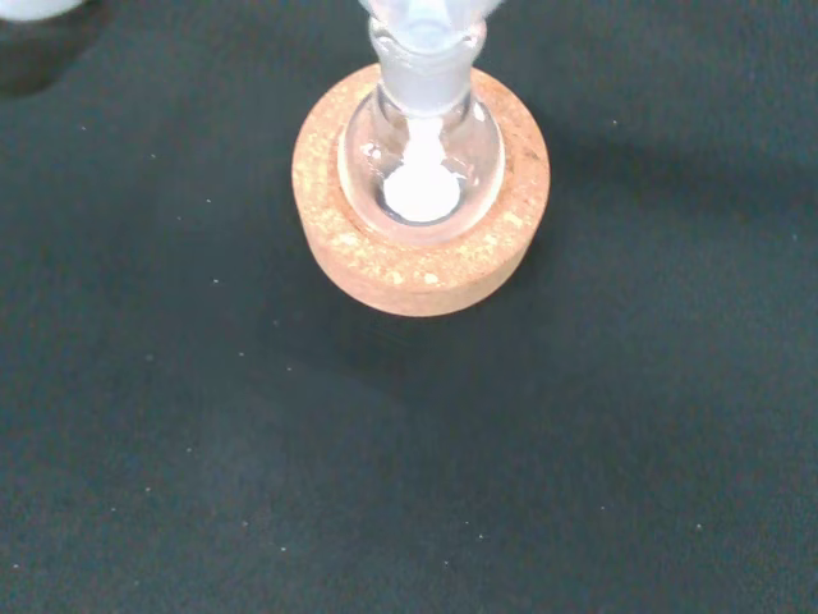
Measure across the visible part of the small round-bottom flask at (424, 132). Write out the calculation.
True size ≈ 4.6 cm
Opposite edges: (345, 129), (500, 135)
Size in the image = √((500 − 345)² + (135 − 129)²) = 155 px
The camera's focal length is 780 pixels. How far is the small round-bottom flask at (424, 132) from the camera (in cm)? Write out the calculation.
Depth = focal length × true size / size in the image = 780 × 4.6 / 155 = 23.1 cm
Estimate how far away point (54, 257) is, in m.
0.256
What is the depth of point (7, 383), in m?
0.243
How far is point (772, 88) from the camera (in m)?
0.284
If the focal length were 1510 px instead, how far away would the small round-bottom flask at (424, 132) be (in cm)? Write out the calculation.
Depth = focal length × true size / size in the image = 1510 × 4.6 / 155 = 44.8 cm
